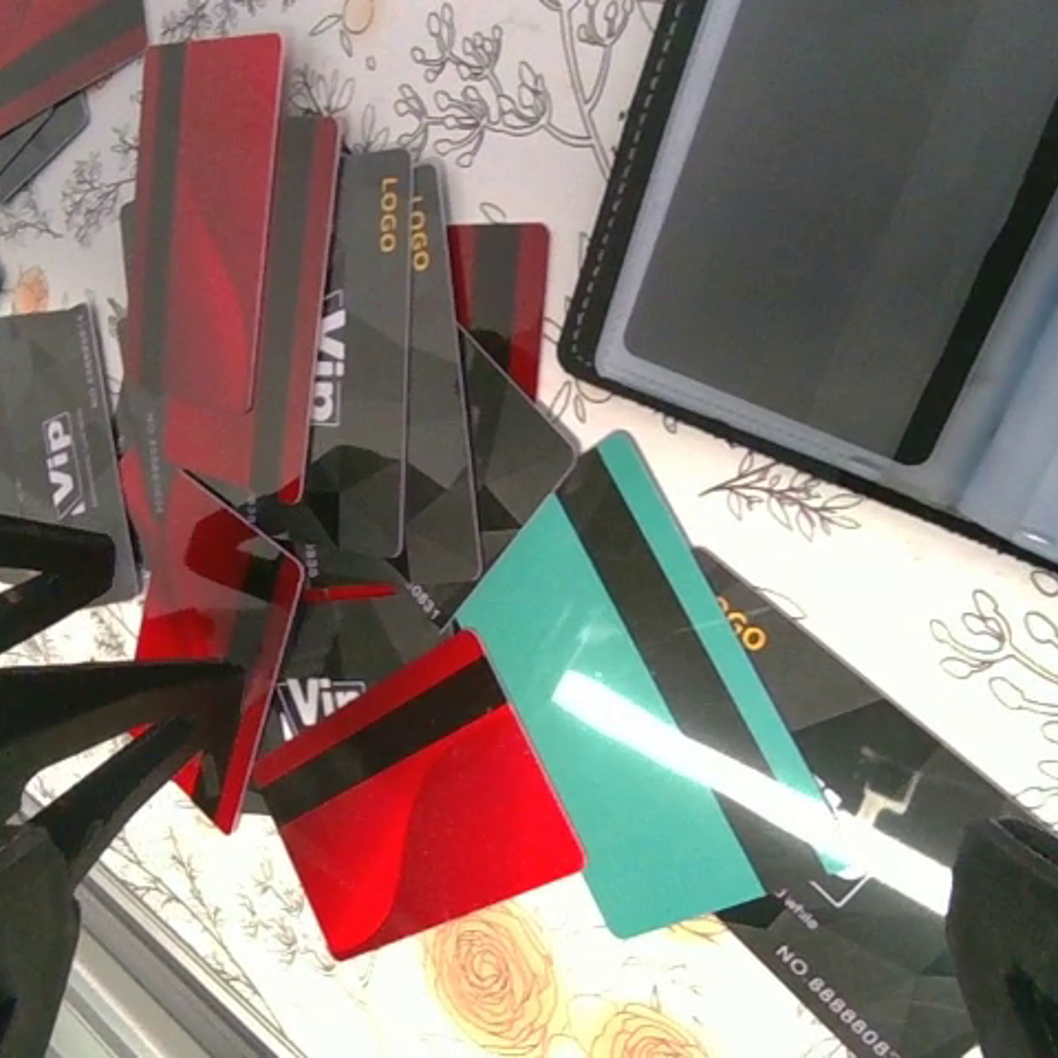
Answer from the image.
(1) How wide is the red card at x=408, y=794, so I know how far to open the claw?
Solution: Around 5.3 cm
